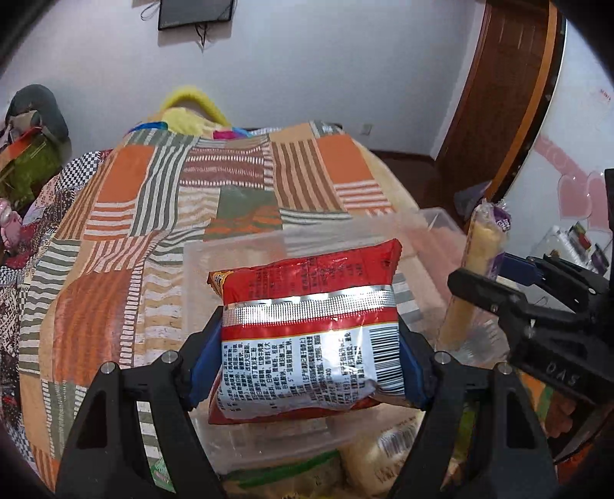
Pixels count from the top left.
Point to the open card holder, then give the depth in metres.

The camera can't see the open card holder from here.

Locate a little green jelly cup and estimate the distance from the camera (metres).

This photo doesn't show any little green jelly cup.

What's the camera's distance to the spot at (175, 390)? Tell me briefly.

Around 0.054m.

The patchwork striped blanket at (153, 200) — depth? Tell me briefly.

Roughly 0.388m.

